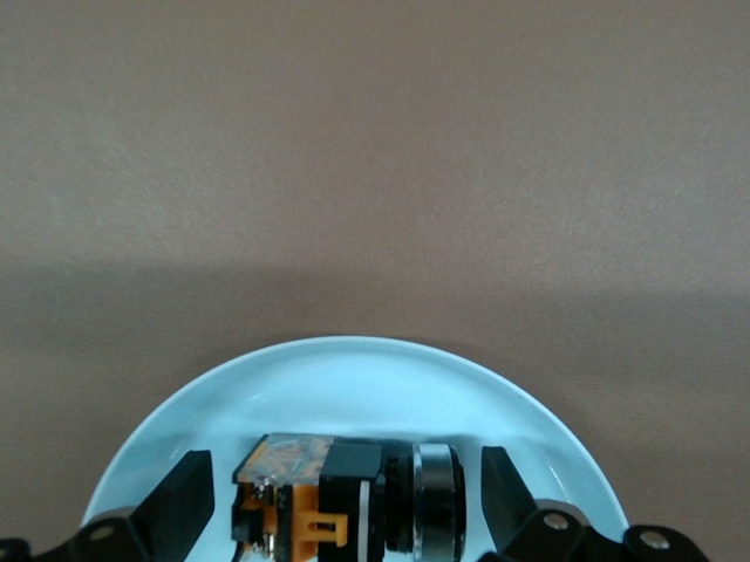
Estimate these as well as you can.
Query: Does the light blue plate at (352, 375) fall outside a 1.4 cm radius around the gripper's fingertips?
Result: Yes
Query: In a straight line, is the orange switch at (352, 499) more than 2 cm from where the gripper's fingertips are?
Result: Yes
